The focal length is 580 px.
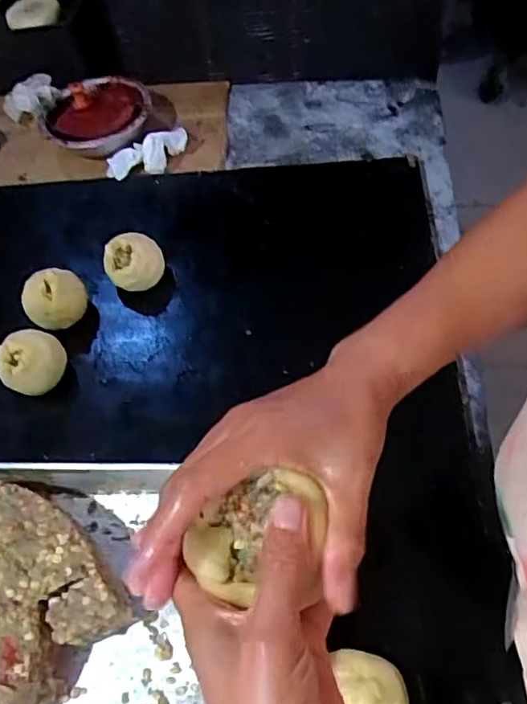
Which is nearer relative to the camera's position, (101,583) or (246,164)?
(101,583)

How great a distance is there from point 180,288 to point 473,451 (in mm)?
435

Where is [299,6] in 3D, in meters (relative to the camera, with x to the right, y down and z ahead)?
(0.065, -0.616, 1.041)

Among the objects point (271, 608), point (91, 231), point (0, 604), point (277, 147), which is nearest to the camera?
point (271, 608)

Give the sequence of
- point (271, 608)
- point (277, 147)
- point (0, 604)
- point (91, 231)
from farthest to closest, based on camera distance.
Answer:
point (277, 147) → point (91, 231) → point (0, 604) → point (271, 608)

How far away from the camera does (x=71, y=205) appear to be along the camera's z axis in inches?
35.75

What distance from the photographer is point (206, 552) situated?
0.274 m

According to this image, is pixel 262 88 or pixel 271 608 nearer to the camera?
pixel 271 608

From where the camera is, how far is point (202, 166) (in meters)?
0.937

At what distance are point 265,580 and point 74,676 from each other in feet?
1.334

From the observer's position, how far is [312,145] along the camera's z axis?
3.146 feet

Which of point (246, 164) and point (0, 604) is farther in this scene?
point (246, 164)

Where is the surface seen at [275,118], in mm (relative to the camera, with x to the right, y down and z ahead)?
(23, -402, 1005)

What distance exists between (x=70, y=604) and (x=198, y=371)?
12.01 inches

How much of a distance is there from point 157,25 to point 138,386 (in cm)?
65.7

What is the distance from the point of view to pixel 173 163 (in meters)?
0.941

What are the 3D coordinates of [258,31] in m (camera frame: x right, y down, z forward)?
(-0.008, -0.559, 1.023)

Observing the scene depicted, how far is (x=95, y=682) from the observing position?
539 mm

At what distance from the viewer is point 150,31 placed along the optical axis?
1.016 metres

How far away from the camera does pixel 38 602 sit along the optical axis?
0.526 m

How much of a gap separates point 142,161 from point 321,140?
0.294 metres

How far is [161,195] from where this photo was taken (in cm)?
88.2

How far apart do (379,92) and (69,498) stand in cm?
84.4
